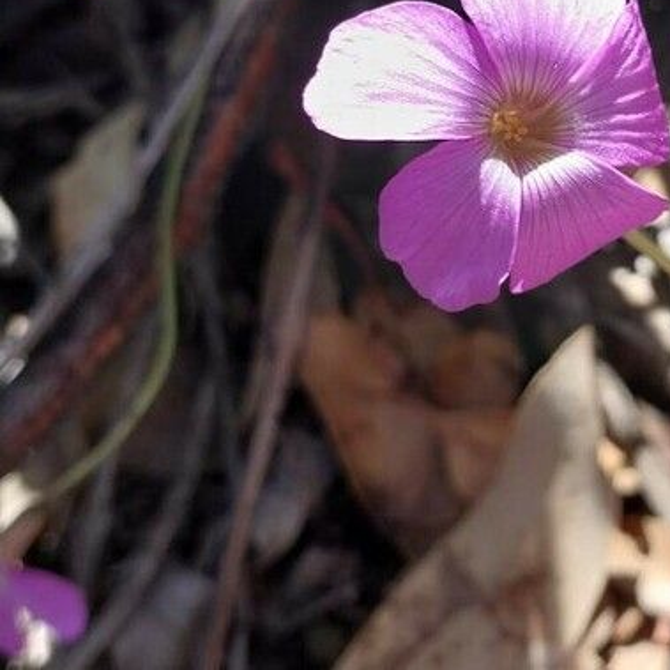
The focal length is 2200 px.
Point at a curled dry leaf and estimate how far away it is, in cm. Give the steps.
Location: (398, 432)
Edges: (310, 322), (462, 510)
Apparent span = √((462 − 310)² + (510 − 322)²) = 242 px
Real span ≈ 2.3 cm
Depth = focal length × real span / apparent span = 2200 × 2.3 / 242 = 20.9 cm
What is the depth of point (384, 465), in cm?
20.9
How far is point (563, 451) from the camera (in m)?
0.203
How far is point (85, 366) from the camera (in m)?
0.209
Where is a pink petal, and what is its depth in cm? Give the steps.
Location: (402, 76)
Edges: (306, 87), (492, 66)
Apparent span = √((492 − 306)² + (87 − 66)²) = 187 px
Real span ≈ 1.4 cm
Depth = focal length × real span / apparent span = 2200 × 1.4 / 187 = 16.5 cm
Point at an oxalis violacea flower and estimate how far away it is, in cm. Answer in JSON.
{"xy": [502, 124], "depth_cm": 17.1}
